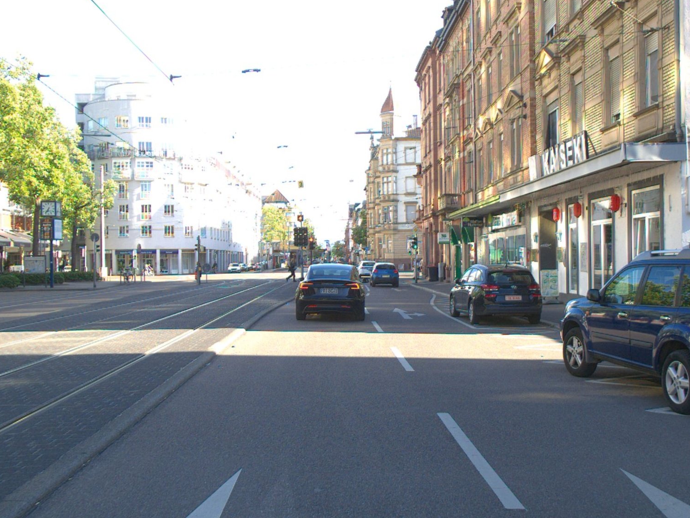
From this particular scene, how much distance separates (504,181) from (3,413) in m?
29.1

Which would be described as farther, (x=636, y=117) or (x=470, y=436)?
(x=636, y=117)

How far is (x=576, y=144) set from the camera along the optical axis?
21138mm

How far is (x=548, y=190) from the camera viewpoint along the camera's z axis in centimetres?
2405

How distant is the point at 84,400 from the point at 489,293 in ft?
38.6

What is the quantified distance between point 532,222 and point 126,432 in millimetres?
24173

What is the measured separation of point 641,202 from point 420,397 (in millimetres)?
12988

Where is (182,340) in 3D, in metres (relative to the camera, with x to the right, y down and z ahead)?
(-3.16, 1.50, 14.60)

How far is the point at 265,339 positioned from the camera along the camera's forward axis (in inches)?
582

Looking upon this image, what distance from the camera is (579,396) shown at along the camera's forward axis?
886 centimetres

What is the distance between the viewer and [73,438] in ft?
21.0

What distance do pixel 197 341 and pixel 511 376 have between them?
6.31m

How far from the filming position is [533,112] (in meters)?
28.9

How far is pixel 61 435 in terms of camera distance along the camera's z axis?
21.3ft

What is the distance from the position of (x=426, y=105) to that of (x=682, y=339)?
53.7 m

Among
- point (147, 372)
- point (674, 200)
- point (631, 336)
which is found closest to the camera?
point (631, 336)

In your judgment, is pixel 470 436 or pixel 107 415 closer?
pixel 470 436

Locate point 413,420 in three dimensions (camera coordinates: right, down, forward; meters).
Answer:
(0.68, 1.52, 7.32)

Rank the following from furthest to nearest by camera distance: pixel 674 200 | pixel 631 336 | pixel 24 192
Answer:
pixel 24 192 > pixel 674 200 > pixel 631 336

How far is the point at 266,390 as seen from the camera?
9042mm

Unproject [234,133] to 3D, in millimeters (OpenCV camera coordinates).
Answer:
(-6068, -6605, 41331)

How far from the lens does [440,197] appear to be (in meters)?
54.4

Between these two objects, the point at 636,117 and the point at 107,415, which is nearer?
the point at 107,415
